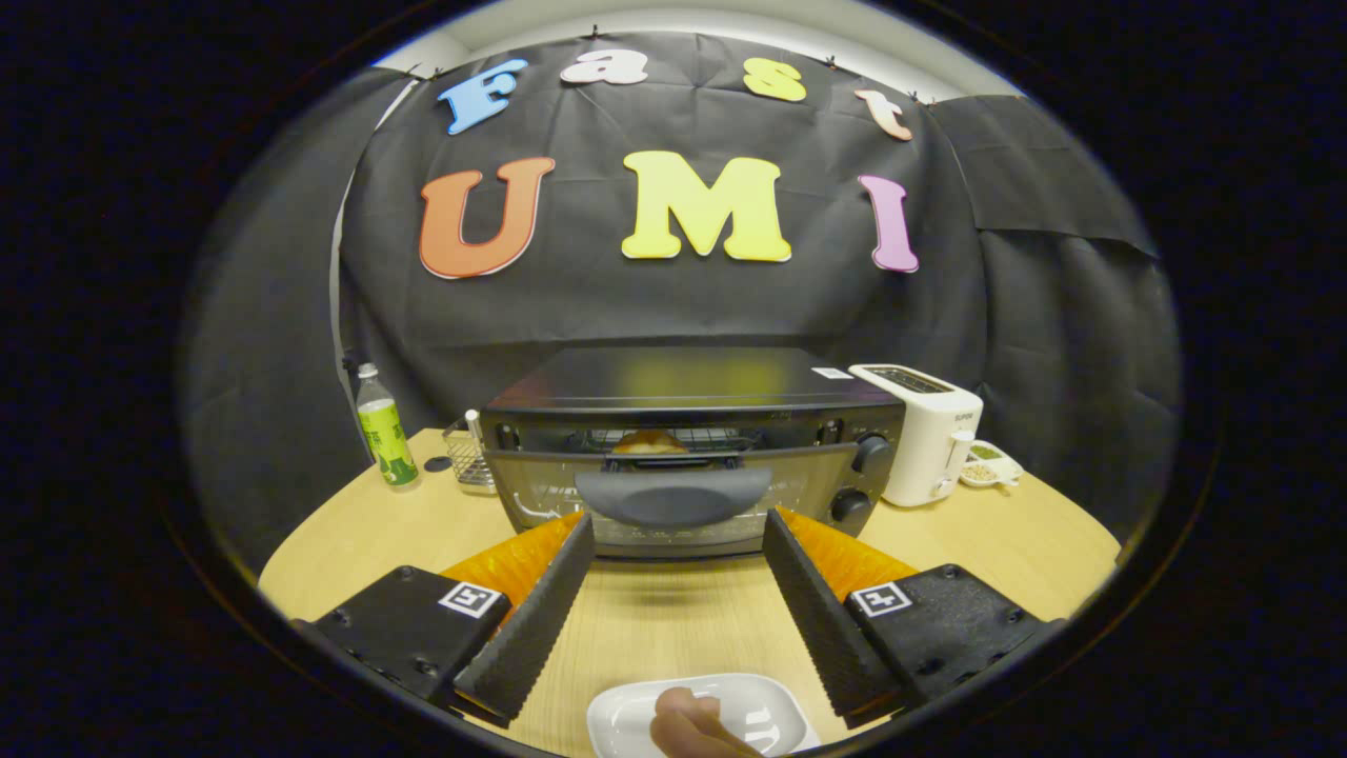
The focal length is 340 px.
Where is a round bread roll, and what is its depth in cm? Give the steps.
Pixel: (652, 440)
Endpoints: (619, 442), (679, 442)
Size in pixels = 679 − 619 = 60 px
Physical size ≈ 3.9 cm
Distance from the camera = focal length × physical size ÷ size in pixels = 340 × 3.9 ÷ 60 = 22.1 cm
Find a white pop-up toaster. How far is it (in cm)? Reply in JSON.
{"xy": [942, 414], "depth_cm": 28.7}
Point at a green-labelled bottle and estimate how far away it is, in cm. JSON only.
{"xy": [390, 464], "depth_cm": 33.2}
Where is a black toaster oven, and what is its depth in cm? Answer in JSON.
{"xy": [769, 427], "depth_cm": 22.9}
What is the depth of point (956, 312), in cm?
70.8
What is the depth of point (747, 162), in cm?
59.7
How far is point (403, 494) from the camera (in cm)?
34.8
